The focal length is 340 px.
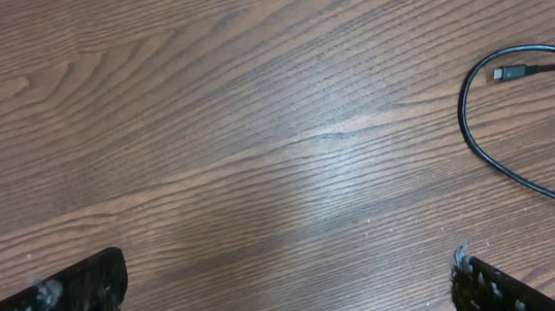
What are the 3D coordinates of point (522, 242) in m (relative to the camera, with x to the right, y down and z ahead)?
(0.198, 0.071, 0.260)

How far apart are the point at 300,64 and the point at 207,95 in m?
0.082

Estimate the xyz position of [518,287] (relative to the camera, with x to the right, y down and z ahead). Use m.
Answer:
(0.053, 0.029, 0.071)

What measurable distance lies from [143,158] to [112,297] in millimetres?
203

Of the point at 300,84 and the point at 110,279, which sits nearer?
the point at 110,279

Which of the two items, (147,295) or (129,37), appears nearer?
(147,295)

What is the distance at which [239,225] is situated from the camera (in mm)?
272

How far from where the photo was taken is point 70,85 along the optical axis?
28.9cm

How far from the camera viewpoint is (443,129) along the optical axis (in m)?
0.271

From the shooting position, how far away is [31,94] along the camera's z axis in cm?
29.0

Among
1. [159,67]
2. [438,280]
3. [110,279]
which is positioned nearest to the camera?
[110,279]

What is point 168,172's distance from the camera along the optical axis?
0.914 feet

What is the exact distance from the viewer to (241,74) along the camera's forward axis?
0.283 m

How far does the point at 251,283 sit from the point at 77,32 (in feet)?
0.846

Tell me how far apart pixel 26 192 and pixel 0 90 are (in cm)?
9.0

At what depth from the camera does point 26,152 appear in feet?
0.938

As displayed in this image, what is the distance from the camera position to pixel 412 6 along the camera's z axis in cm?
28.1

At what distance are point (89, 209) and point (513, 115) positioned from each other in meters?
0.359

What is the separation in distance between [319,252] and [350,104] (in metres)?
0.124

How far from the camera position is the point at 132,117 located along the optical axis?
28.4cm

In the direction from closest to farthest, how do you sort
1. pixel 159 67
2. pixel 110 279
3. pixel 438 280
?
pixel 110 279
pixel 438 280
pixel 159 67

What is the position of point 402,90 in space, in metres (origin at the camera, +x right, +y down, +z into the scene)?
(0.105, -0.055, 0.275)

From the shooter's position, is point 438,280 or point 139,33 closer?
point 438,280
